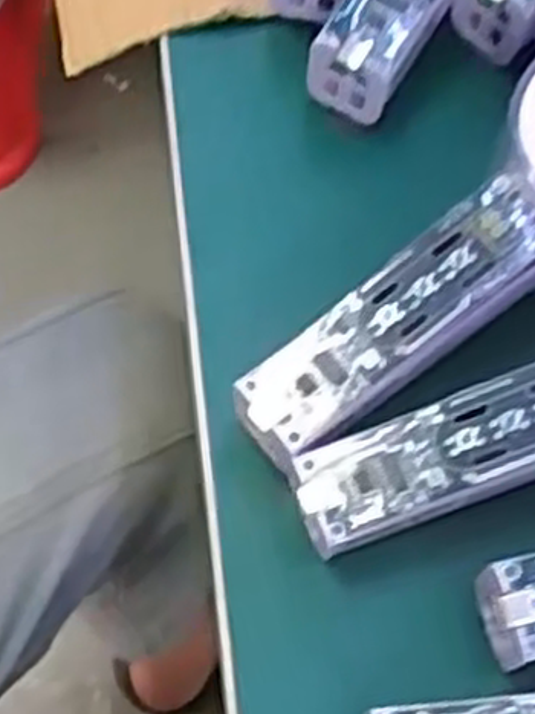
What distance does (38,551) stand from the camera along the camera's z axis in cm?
51.2

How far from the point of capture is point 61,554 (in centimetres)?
52.2

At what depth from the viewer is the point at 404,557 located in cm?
32.2

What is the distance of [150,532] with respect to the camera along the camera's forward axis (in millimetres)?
579

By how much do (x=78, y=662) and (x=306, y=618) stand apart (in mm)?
756

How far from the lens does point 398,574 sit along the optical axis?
32.2 cm

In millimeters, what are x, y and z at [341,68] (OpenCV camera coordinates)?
(21, -86, 356)

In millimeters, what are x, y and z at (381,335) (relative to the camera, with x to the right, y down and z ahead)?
(29, -5, 309)

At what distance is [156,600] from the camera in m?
0.720

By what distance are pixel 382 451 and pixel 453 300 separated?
0.146ft

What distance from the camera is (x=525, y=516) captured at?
1.067ft

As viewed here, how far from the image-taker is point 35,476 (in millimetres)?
519

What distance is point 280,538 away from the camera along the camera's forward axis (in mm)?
326

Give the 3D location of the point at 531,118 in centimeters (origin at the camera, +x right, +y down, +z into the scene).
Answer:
(6.8, -6.2, 31.8)
